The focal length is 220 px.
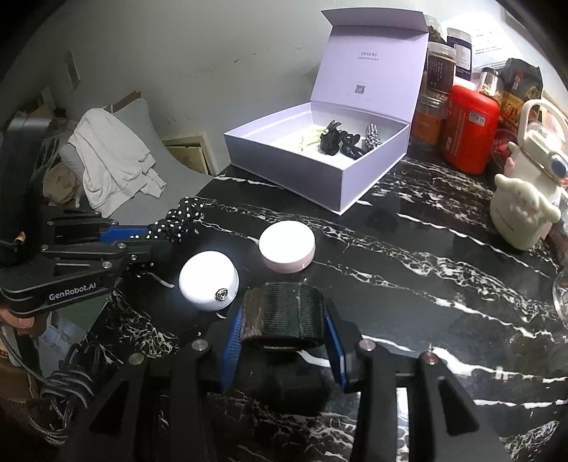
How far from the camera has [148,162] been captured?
72.1 cm

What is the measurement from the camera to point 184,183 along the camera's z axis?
840mm

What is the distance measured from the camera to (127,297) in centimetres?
20.0

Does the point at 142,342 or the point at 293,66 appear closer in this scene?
the point at 142,342

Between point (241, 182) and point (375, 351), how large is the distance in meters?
0.295

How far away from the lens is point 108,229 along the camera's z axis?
0.138 m

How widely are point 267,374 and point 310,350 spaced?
37mm

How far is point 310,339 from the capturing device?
0.089 metres

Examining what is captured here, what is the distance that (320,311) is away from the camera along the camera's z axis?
0.096m

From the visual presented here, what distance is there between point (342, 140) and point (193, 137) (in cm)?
76.8

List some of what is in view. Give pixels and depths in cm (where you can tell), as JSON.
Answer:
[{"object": "white cartoon-dog kettle", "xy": [522, 210]}, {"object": "red canister", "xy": [470, 137]}, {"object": "black marble table", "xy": [443, 269], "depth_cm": 17.4}, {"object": "black band", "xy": [284, 313]}, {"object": "grey chair", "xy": [155, 155], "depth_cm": 74.9}]

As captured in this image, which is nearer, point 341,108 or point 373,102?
point 373,102

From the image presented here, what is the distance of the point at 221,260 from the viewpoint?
17.3 cm

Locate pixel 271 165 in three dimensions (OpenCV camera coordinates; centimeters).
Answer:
(-1.3, -10.6, 27.6)

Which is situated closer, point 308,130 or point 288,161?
point 288,161

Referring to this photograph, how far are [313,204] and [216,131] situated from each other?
714 mm

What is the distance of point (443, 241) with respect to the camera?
19.6cm

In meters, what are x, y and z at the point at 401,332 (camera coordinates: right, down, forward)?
(0.096, 0.069, 0.147)
